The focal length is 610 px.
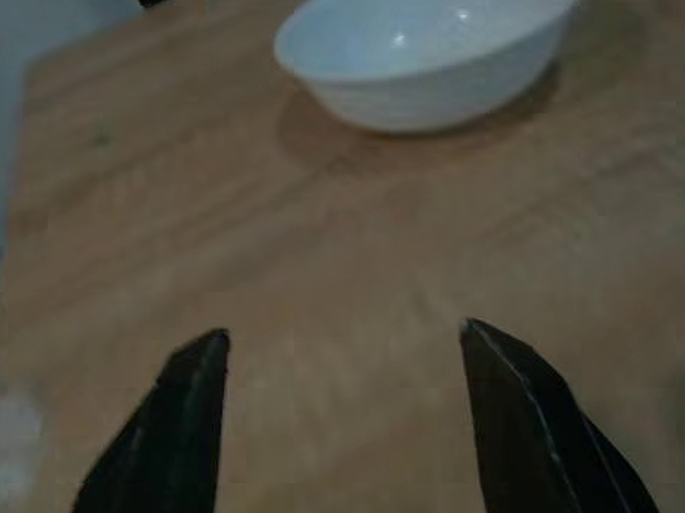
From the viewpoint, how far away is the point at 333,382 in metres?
0.21

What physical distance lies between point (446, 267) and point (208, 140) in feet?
0.65

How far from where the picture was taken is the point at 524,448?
0.08 m

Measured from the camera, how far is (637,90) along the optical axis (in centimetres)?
28.6

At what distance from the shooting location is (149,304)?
267mm

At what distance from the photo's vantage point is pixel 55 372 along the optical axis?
0.816 feet

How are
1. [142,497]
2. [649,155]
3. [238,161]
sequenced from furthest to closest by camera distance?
[238,161]
[649,155]
[142,497]

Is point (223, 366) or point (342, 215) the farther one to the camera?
point (342, 215)

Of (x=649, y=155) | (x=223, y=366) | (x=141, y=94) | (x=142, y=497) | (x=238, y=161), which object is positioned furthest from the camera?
(x=141, y=94)

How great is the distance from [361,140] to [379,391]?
16.0cm

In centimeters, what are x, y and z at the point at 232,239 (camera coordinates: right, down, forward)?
(-5.2, -0.8, 28.6)

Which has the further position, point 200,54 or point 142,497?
point 200,54

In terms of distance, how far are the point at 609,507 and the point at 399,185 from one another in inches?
8.66

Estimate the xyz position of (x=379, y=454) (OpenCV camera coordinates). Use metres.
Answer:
(0.011, 0.059, 0.182)

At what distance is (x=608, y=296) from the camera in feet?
0.67

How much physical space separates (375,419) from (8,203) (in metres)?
0.31

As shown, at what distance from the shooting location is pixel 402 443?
18.3cm

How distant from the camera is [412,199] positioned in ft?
0.89

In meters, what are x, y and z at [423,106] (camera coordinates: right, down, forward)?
(0.035, -0.067, 0.275)

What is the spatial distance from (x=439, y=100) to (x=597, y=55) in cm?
10.2

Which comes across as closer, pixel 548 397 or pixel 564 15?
pixel 548 397

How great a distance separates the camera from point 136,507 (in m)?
0.07

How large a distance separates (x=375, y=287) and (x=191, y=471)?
0.16 meters
